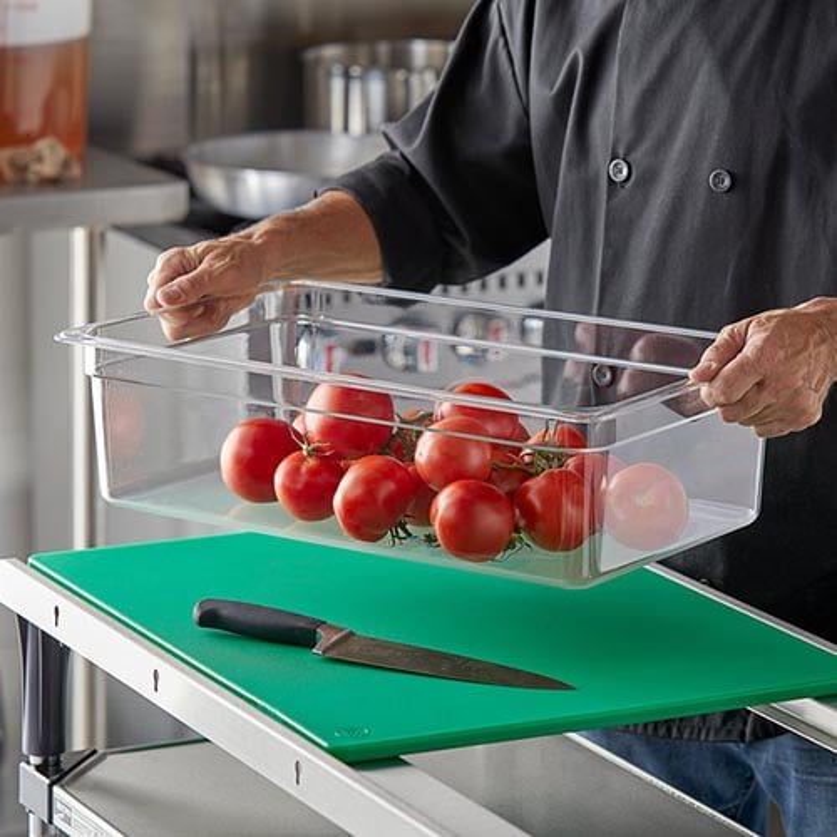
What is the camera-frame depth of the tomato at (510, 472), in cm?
307.6
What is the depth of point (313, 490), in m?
3.123
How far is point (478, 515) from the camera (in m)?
3.045
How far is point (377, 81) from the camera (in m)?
5.318
